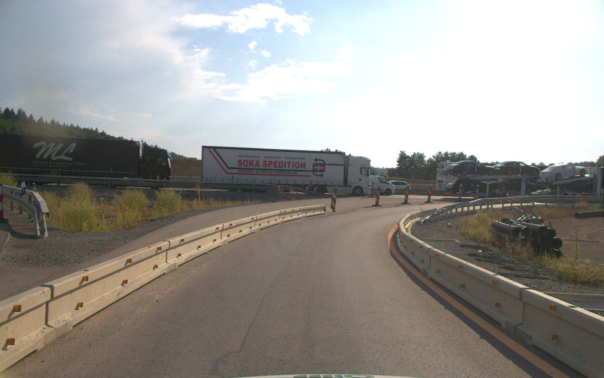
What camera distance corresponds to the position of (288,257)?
11.2 meters

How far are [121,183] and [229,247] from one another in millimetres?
33338

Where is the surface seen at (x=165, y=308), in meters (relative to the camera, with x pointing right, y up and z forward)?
(-1.73, -1.42, 6.20)

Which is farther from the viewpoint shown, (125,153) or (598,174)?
(598,174)

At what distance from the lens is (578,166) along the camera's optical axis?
56353 mm

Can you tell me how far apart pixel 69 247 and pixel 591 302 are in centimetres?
1038

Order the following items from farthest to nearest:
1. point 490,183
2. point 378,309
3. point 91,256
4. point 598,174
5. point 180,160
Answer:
1. point 180,160
2. point 598,174
3. point 490,183
4. point 91,256
5. point 378,309

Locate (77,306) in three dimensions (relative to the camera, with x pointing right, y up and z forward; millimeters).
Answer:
(-2472, -1236, 5481)

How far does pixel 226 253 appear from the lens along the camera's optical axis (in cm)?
1146

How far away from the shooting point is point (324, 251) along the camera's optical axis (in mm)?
12660

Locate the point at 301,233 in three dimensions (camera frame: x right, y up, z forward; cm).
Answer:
(-20, -154, 1712)

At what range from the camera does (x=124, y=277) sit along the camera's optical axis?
6859 mm

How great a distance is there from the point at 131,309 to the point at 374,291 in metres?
3.48

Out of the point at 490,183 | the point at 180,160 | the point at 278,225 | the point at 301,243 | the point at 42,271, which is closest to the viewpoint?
the point at 42,271

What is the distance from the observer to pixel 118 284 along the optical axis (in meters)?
6.62

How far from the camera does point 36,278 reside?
7815 millimetres

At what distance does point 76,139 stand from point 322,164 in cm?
2219

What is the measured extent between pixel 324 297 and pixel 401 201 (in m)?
37.8

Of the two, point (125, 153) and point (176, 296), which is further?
point (125, 153)

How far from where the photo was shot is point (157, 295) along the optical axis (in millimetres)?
7033

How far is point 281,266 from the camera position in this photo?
979 cm

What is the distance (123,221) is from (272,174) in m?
29.2

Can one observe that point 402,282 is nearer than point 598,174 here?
Yes
